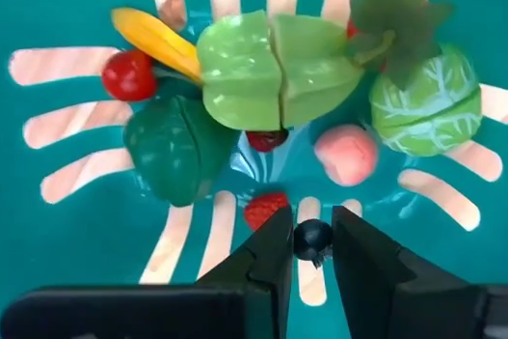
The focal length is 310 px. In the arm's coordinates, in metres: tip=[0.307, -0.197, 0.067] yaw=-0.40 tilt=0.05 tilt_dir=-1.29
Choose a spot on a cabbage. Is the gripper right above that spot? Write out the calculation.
Cabbage: at (426, 93)
Going straight down, the gripper lands at: (317, 222)
Error right in the picture ≈ 0.049 m
Error up in the picture ≈ 0.038 m
Picture right, in the arm's axes = (cos(yaw), sin(yaw)) = (cos(-0.40), sin(-0.40)) = (0.921, -0.389)
Picture up, in the arm's axes = (-sin(yaw), cos(yaw)) = (0.389, 0.921)
Move = error right · picture right + error up · picture up = 0.049 · (0.921, -0.389) + 0.038 · (0.389, 0.921) = (0.060, 0.016) m
New position = tip + move = (0.307, -0.197) + (0.060, 0.016) = (0.367, -0.181) m
Length of the move = √(0.060² + 0.016²) = 0.062 m
Lined up (within 0.02 m)? 0.062 ≥ 0.02, so no
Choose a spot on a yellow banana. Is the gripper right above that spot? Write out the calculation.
Yellow banana: at (156, 40)
Going straight down, the gripper lands at: (317, 222)
Error right in the picture ≈ -0.072 m
Error up in the picture ≈ 0.060 m
Picture right, in the arm's axes = (cos(yaw), sin(yaw)) = (cos(-0.40), sin(-0.40)) = (0.921, -0.389)
Picture up, in the arm's axes = (-sin(yaw), cos(yaw)) = (0.389, 0.921)
Move = error right · picture right + error up · picture up = -0.072 · (0.921, -0.389) + 0.060 · (0.389, 0.921) = (-0.043, 0.083) m
New position = tip + move = (0.307, -0.197) + (-0.043, 0.083) = (0.264, -0.114) m
Length of the move = √((-0.043)² + 0.083²) = 0.093 m
Lined up (within 0.02 m)? 0.093 ≥ 0.02, so no
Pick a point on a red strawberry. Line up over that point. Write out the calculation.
Red strawberry: at (265, 208)
Going straight down, the gripper lands at: (317, 222)
Error right in the picture ≈ -0.022 m
Error up in the picture ≈ -0.032 m (measured in the arm's xy plane; from this camera angle, the point appears above the landing spot)
Picture right, in the arm's axes = (cos(yaw), sin(yaw)) = (cos(-0.40), sin(-0.40)) = (0.921, -0.389)
Picture up, in the arm's axes = (-sin(yaw), cos(yaw)) = (0.389, 0.921)
Move = error right · picture right + error up · picture up = -0.022 · (0.921, -0.389) + (-0.032) · (0.389, 0.921) = (-0.033, -0.021) m
New position = tip + move = (0.307, -0.197) + (-0.033, -0.021) = (0.274, -0.218) m
Length of the move = √((-0.033)² + (-0.021)²) = 0.039 m
Already lined up (within 0.02 m)? 0.039 ≥ 0.02, so no
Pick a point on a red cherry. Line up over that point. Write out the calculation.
Red cherry: at (128, 75)
Going straight down, the gripper lands at: (317, 222)
Error right in the picture ≈ -0.086 m
Error up in the picture ≈ 0.044 m
Picture right, in the arm's axes = (cos(yaw), sin(yaw)) = (cos(-0.40), sin(-0.40)) = (0.921, -0.389)
Picture up, in the arm's axes = (-sin(yaw), cos(yaw)) = (0.389, 0.921)
Move = error right · picture right + error up · picture up = -0.086 · (0.921, -0.389) + 0.044 · (0.389, 0.921) = (-0.062, 0.074) m
New position = tip + move = (0.307, -0.197) + (-0.062, 0.074) = (0.245, -0.123) m
Length of the move = √((-0.062)² + 0.074²) = 0.097 m
Already lined up (within 0.02 m)? 0.097 ≥ 0.02, so no
